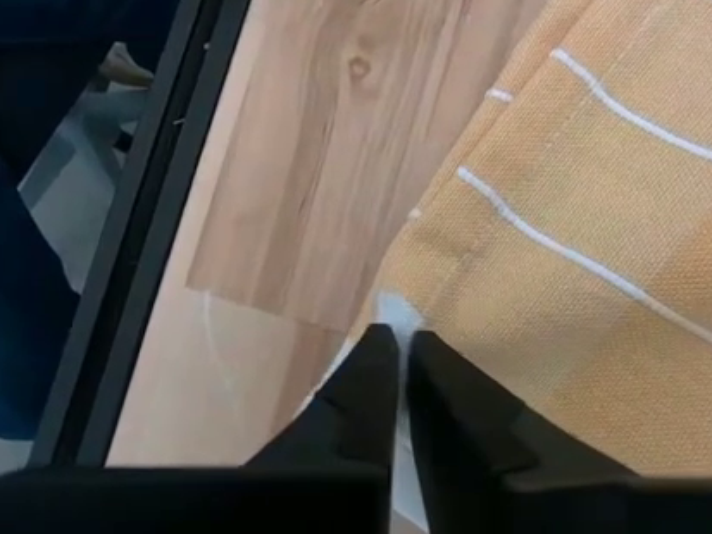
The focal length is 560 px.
**Question:** Estimate the camera's range to the spot at pixel 421,11. Give it in centimetres. Roughly is fine.
**Answer:** 13 centimetres

**Question:** Estimate the camera's range to the spot at pixel 668,216. Give it in centimetres. Roughly is fine.
**Answer:** 11 centimetres

**Question:** Estimate the camera's range to the spot at pixel 552,35. Give it in centimetres. Roughly is fine.
**Answer:** 12 centimetres

**Question:** Estimate the camera's range to the spot at pixel 688,360. Give it in centimetres. Roughly is fine.
**Answer:** 11 centimetres

**Question:** Estimate the camera's range to the spot at pixel 107,0. Give it in centimetres. Roughly is fine.
**Answer:** 51 centimetres

**Question:** Estimate the camera's range to the spot at pixel 230,152. Give it in centimetres. Roughly is fine.
**Answer:** 13 centimetres

**Question:** Is the spot at pixel 376,273 less than 30 centimetres from the camera? (yes/no)
**Answer:** yes

